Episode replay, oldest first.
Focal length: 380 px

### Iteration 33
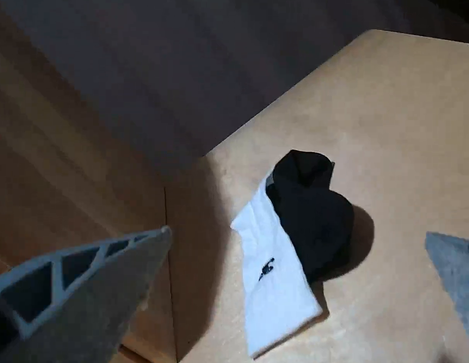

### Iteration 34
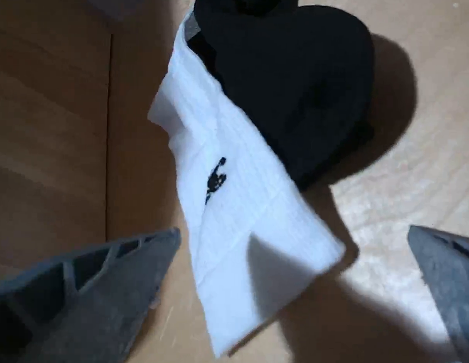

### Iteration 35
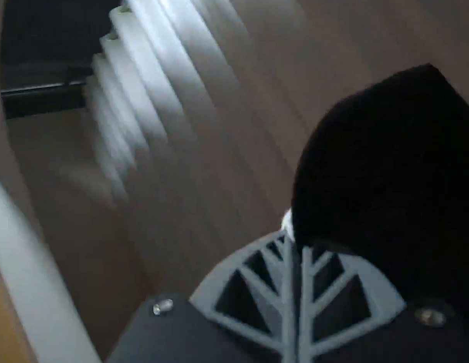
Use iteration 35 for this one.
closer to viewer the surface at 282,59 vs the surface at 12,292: The surface at 282,59.
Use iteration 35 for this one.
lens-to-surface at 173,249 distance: 2243 mm.
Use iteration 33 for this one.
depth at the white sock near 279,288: 300 mm.
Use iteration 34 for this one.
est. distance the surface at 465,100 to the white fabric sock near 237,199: 96 mm.
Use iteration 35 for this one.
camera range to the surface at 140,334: 79 mm.
